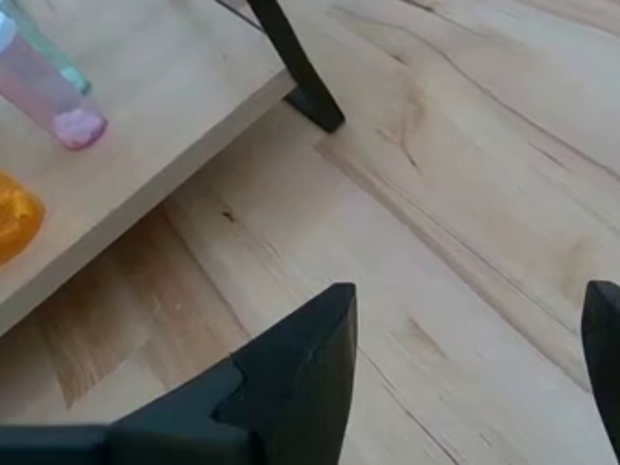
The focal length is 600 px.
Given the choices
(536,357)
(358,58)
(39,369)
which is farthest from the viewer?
(358,58)

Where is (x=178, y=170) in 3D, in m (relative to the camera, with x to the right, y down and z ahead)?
(-0.055, -0.027, 0.272)

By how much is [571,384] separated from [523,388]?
0.051 ft

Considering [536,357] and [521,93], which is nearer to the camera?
[536,357]

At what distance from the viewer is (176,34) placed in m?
0.327

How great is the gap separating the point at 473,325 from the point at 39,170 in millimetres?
217

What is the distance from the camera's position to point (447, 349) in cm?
21.2

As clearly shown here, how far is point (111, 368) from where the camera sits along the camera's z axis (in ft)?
0.907

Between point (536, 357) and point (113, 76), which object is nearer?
point (536, 357)

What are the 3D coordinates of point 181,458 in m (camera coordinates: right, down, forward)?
(-0.010, 0.018, 0.050)

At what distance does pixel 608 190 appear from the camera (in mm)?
215

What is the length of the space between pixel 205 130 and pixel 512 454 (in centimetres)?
18.0

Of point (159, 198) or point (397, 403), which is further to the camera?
point (159, 198)

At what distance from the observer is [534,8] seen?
283 millimetres

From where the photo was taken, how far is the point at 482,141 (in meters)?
0.254

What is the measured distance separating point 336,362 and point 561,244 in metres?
0.151

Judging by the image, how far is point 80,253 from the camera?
26.9 cm

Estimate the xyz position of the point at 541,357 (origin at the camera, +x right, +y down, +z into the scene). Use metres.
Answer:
(0.078, 0.042, 0.195)

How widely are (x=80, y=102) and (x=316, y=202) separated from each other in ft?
0.391

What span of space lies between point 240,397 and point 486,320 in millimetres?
160

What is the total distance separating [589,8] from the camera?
26.8 centimetres

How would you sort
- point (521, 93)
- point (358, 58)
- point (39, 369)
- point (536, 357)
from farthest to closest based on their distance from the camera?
point (358, 58), point (39, 369), point (521, 93), point (536, 357)

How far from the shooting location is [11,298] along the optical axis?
264 mm
